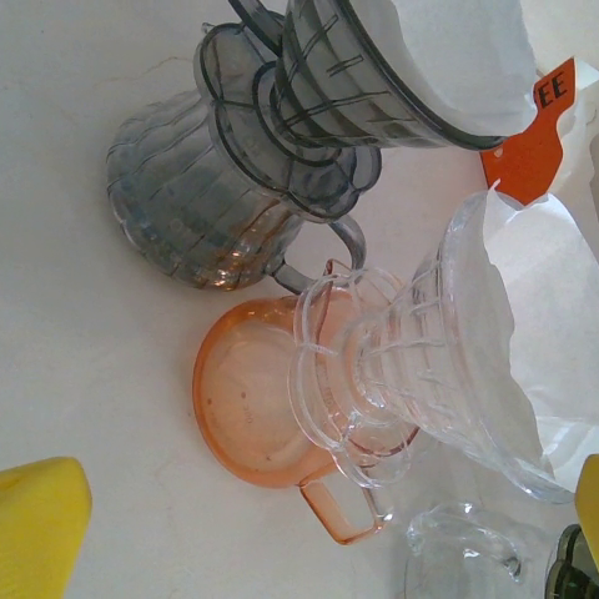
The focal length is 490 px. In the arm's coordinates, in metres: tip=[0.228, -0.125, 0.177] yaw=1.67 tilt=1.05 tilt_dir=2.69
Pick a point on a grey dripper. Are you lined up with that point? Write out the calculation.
Grey dripper: at (336, 87)
Where the gripper would land if lowered vertically: (76, 490)
Error right in the picture: about 0.016 m
Error up in the picture: about 0.118 m
Picture right, in the arm's axes = (cos(yaw), sin(yaw)) = (cos(1.67), sin(1.67)) = (-0.099, 0.995)
Picture up, in the arm's axes = (-sin(yaw), cos(yaw)) = (-0.995, -0.099)
Move = error right * picture right + error up * picture up = 0.016 * (-0.099, 0.995) + 0.118 * (-0.995, -0.099) = (-0.119, 0.004) m
New position = tip + move = (0.228, -0.125) + (-0.119, 0.004) = (0.109, -0.121) m
Distance to move = sqrt((-0.119)^2 + 0.004^2) = 0.119 m
Lined up (within 0.02 m)? 0.119 >= 0.02, so no
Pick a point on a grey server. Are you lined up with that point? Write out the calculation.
Grey server: at (186, 187)
Where the gripper would land if lowered vertically: (76, 490)
Error right in the picture: about 0.008 m
Error up in the picture: about 0.125 m
Picture right, in the arm's axes = (cos(yaw), sin(yaw)) = (cos(1.67), sin(1.67)) = (-0.099, 0.995)
Picture up, in the arm's axes = (-sin(yaw), cos(yaw)) = (-0.995, -0.099)
Move = error right * picture right + error up * picture up = 0.008 * (-0.099, 0.995) + 0.125 * (-0.995, -0.099) = (-0.125, -0.004) m
New position = tip + move = (0.228, -0.125) + (-0.125, -0.004) = (0.103, -0.129) m
Distance to move = sqrt((-0.125)^2 + (-0.004)^2) = 0.125 m
Lined up (within 0.02 m)? 0.125 >= 0.02, so no
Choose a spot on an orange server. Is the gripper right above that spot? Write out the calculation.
Orange server: at (248, 412)
Where the gripper would land if lowered vertically: (76, 490)
Error right in the picture: about 0.083 m
Error up in the picture: about 0.041 m
Picture right, in the arm's axes = (cos(yaw), sin(yaw)) = (cos(1.67), sin(1.67)) = (-0.099, 0.995)
Picture up, in the arm's axes = (-sin(yaw), cos(yaw)) = (-0.995, -0.099)
Move = error right * picture right + error up * picture up = 0.083 * (-0.099, 0.995) + 0.041 * (-0.995, -0.099) = (-0.049, 0.079) m
New position = tip + move = (0.228, -0.125) + (-0.049, 0.079) = (0.179, -0.046) m
Distance to move = sqrt((-0.049)^2 + 0.079^2) = 0.093 m
Lined up (within 0.02 m)? 0.093 >= 0.02, so no
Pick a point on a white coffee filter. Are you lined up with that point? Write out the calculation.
White coffee filter: at (560, 325)
Where the gripper would land if lowered vertically: (76, 490)
Error right in the picture: about 0.128 m
Error up in the picture: about 0.060 m
Picture right, in the arm's axes = (cos(yaw), sin(yaw)) = (cos(1.67), sin(1.67)) = (-0.099, 0.995)
Picture up, in the arm's axes = (-sin(yaw), cos(yaw)) = (-0.995, -0.099)
Move = error right * picture right + error up * picture up = 0.128 * (-0.099, 0.995) + 0.060 * (-0.995, -0.099) = (-0.072, 0.121) m
New position = tip + move = (0.228, -0.125) + (-0.072, 0.121) = (0.156, -0.004) m
Distance to move = sqrt((-0.072)^2 + 0.121^2) = 0.141 m
Lined up (within 0.02 m)? 0.141 >= 0.02, so no
